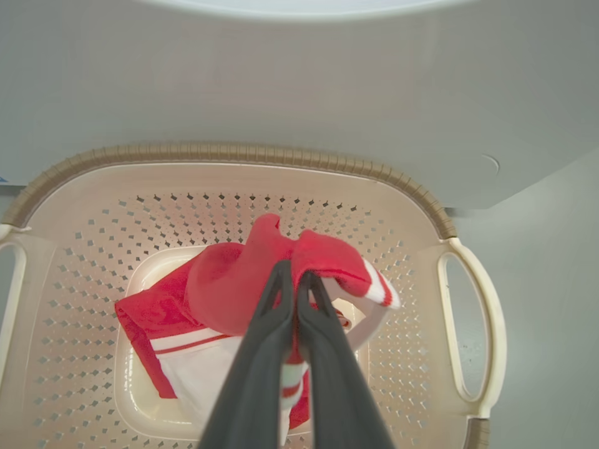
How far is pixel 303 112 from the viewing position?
0.22 meters

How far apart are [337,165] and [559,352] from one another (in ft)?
1.15

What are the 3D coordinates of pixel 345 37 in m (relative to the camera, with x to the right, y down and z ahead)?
(0.025, -0.102, 0.167)

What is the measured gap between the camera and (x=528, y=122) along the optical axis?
0.24 meters

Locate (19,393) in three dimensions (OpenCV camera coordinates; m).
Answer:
(-0.169, 0.101, 0.169)

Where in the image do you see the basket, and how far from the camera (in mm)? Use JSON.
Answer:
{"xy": [227, 151], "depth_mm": 215}

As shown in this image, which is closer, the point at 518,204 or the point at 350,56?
the point at 350,56

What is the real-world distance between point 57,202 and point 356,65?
216 mm

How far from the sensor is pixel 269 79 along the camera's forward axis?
192 mm

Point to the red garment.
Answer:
(214, 293)

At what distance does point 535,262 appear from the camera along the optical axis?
366mm

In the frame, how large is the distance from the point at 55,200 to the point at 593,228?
0.61 meters

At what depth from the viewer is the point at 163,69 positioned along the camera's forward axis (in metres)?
0.18

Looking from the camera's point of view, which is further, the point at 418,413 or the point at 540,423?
the point at 540,423

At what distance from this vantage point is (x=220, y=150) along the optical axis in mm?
215

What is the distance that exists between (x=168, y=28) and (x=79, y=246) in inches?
6.75

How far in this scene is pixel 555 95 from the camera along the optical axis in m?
0.22

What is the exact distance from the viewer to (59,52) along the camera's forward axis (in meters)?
0.17

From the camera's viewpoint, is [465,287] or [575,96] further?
[465,287]
